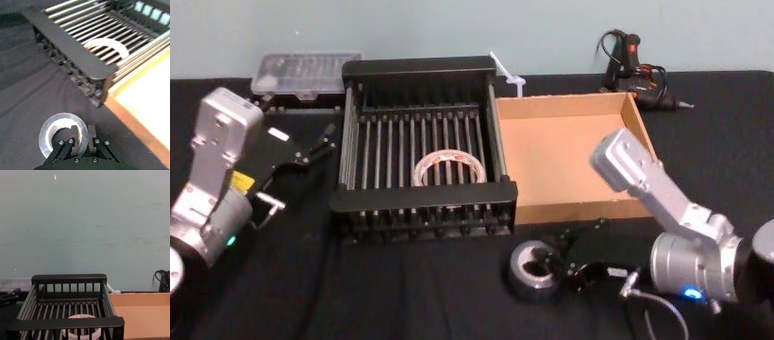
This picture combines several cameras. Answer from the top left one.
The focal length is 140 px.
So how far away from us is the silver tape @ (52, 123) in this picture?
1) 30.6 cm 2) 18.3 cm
2

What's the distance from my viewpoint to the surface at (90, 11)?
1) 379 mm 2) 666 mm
1

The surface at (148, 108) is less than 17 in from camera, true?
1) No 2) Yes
2

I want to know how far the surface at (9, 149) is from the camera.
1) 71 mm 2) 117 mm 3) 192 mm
3

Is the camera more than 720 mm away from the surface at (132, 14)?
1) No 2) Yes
1

